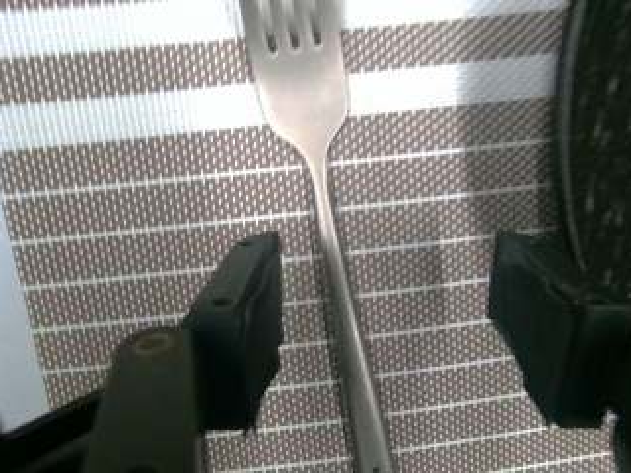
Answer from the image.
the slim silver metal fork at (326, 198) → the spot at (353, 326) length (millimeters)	38
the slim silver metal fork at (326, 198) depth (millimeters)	119
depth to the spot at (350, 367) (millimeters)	126
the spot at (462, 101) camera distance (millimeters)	116
